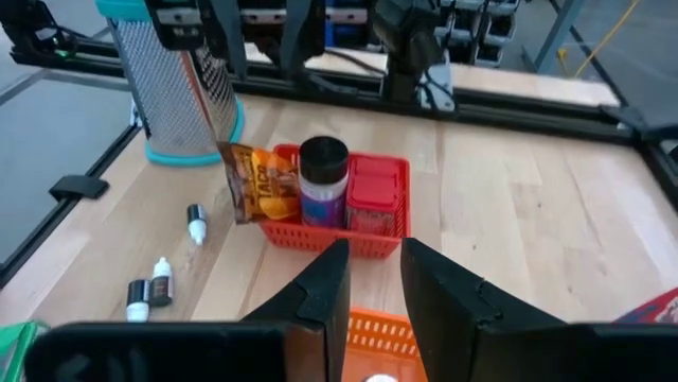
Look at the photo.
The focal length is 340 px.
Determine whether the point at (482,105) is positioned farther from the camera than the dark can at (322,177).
yes
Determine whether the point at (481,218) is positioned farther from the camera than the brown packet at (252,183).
yes
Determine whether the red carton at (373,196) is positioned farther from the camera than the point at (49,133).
no
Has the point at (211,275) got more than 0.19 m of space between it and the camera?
yes
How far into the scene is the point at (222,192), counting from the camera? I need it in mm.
Roughly 416 mm from the viewpoint.
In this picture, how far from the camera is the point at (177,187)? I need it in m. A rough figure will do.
Approximately 0.42 m.
